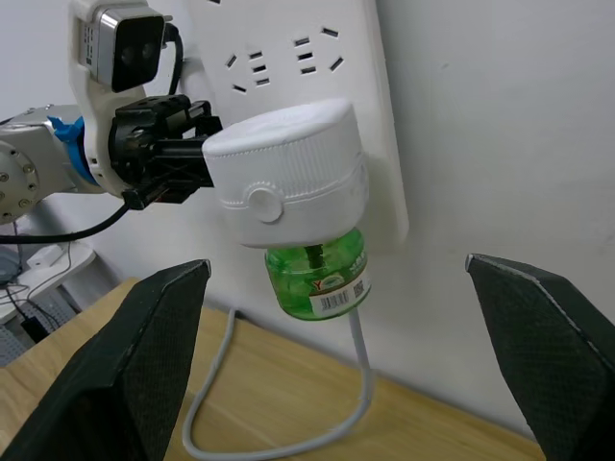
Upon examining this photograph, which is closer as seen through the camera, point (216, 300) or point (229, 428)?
point (229, 428)

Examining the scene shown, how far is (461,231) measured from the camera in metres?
0.230

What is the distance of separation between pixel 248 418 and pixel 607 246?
0.309 metres

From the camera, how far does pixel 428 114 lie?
20.4cm

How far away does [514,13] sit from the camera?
15.9 cm

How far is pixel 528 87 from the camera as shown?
0.171 metres

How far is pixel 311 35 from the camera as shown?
18.9 cm

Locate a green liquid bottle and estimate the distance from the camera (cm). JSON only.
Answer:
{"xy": [317, 279], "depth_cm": 16.3}

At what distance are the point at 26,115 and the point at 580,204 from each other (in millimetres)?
343

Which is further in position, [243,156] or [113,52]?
[113,52]

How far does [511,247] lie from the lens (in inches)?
8.55

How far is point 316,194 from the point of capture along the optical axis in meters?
0.135

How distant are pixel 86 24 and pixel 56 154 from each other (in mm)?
94

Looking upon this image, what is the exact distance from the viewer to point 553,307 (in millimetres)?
70

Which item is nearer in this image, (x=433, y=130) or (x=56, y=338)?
(x=433, y=130)

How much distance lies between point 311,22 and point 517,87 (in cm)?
10.3

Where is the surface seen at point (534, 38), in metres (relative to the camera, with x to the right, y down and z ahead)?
(0.098, -0.082, 0.159)

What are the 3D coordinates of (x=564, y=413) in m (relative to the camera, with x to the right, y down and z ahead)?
(0.046, 0.033, 0.066)
